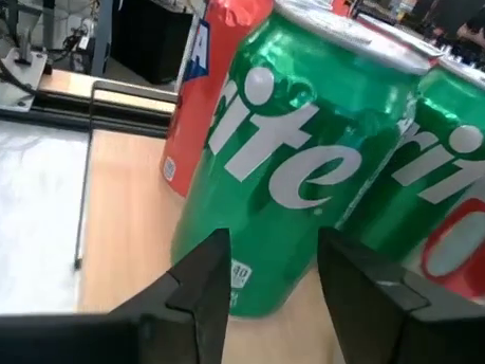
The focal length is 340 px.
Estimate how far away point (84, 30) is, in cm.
226.3
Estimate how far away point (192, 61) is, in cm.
16.7
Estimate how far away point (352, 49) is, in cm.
8.9
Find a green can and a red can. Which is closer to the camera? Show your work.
Green can: pixel (313, 114), depth ≈ 9.5 cm
Red can: pixel (234, 16), depth ≈ 14.5 cm
Comparison: 9.5 < 14.5
Answer: green can
